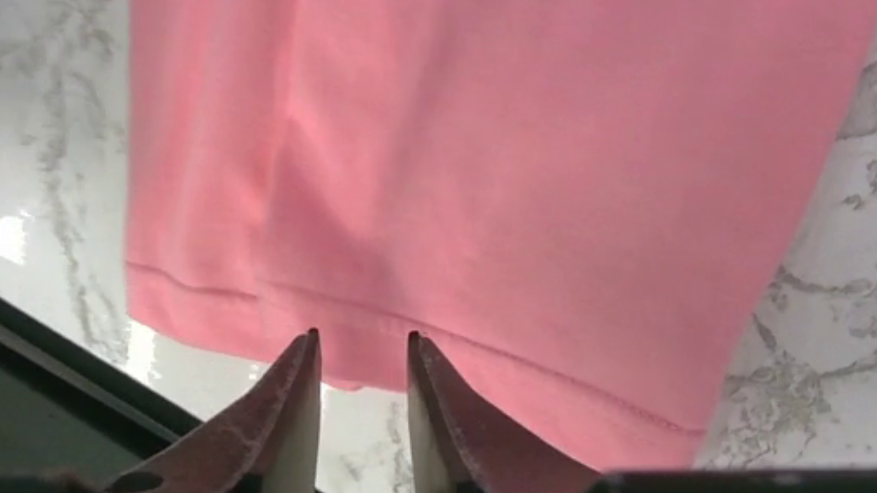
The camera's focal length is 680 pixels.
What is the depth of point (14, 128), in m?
0.257
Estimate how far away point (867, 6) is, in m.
0.142
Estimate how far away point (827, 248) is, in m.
0.160
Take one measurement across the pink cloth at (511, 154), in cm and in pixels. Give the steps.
Real size ≈ 20.5 cm
Edge pixels: (132, 154), (824, 154)
Size in pixels = 824 - 132 = 692 px
